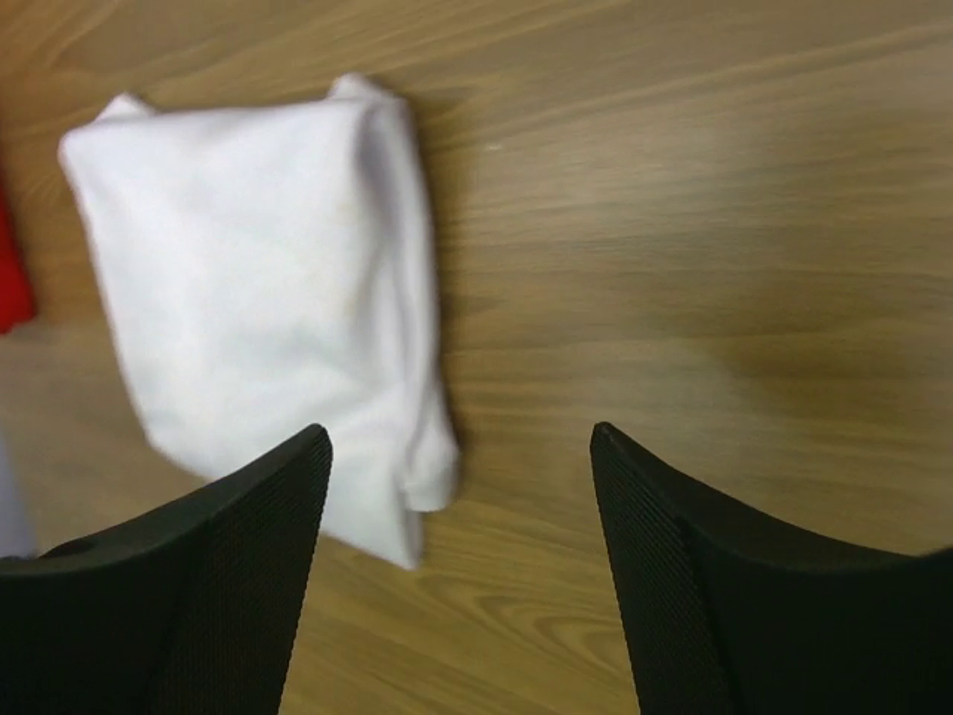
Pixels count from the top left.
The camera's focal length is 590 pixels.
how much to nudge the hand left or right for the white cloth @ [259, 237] 0.084 metres to the left
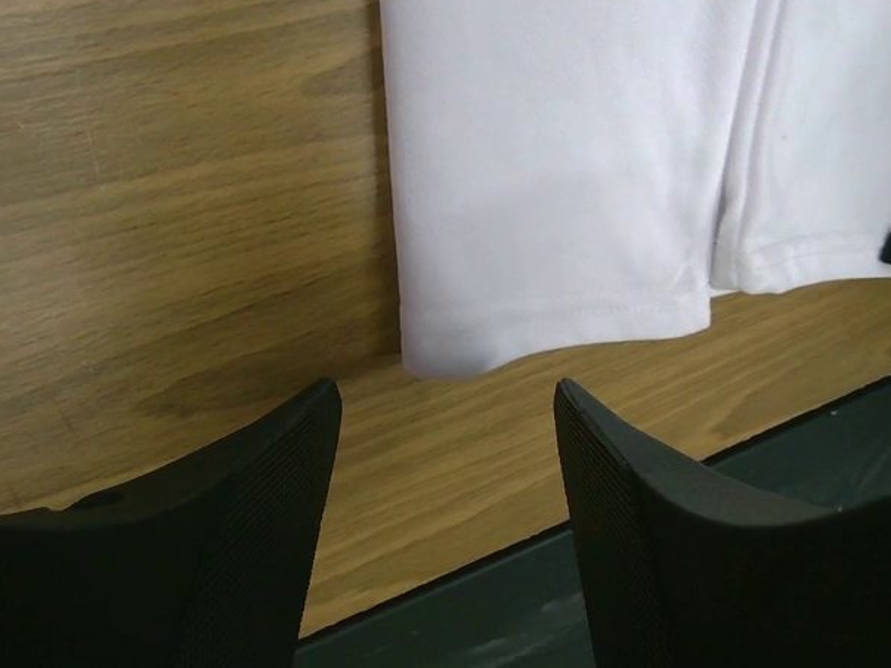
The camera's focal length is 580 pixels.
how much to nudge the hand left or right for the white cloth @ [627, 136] 0.054 metres to the right
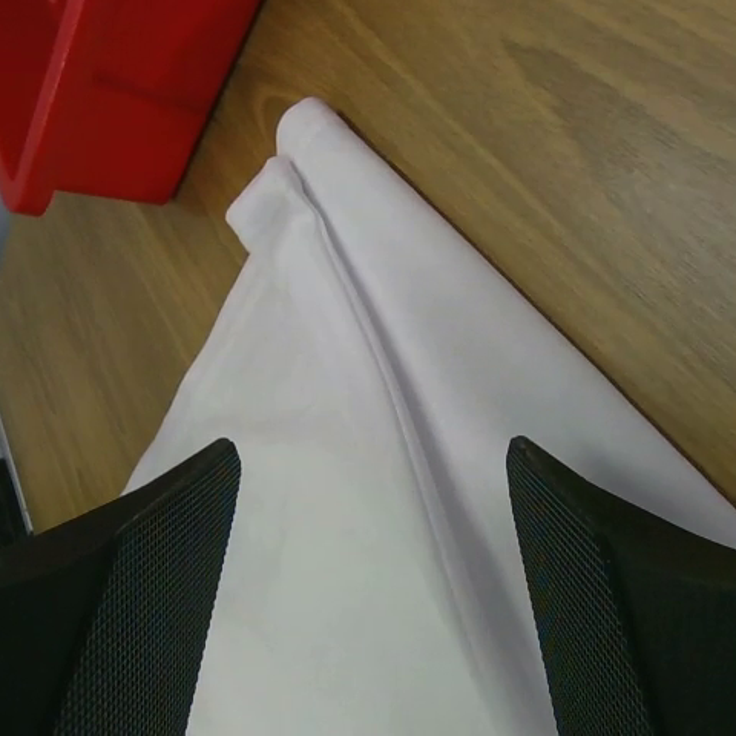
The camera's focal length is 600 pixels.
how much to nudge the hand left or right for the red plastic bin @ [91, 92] 0.121 metres to the left
